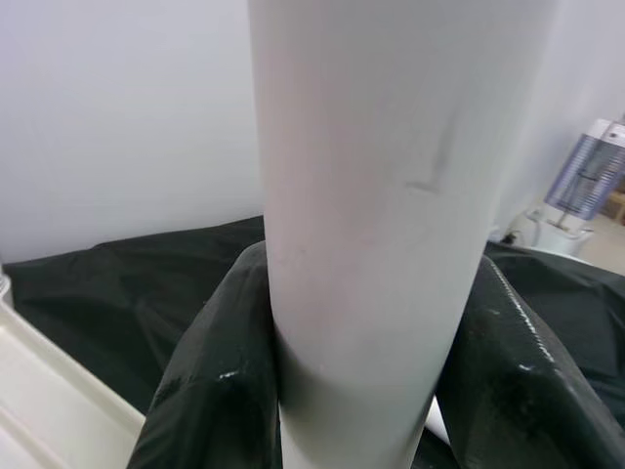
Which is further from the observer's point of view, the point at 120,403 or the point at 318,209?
the point at 120,403

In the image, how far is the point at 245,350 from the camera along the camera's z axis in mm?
57

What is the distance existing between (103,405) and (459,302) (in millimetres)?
337

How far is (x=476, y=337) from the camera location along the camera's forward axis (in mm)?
60

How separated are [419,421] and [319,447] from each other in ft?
0.063

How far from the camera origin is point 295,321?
0.061 m

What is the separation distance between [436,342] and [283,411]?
0.032m

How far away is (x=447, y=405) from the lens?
66mm

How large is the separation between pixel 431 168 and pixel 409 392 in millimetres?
37

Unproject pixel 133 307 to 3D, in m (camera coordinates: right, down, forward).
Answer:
(-0.194, 0.077, 0.415)

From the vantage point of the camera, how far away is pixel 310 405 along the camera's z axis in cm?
6.8

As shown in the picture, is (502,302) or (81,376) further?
(81,376)

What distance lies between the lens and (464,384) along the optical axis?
6.2 centimetres

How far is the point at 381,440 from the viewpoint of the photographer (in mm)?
70

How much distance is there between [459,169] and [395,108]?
12 mm

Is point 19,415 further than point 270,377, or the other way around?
point 19,415

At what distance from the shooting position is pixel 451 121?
0.053m

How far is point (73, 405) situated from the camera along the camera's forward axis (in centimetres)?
30.5

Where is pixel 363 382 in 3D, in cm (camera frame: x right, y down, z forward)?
(0.7, 2.3, 6.2)

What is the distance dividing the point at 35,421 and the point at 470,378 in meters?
0.346

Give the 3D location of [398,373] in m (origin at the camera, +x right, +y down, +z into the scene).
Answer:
(0.013, 0.022, 0.062)
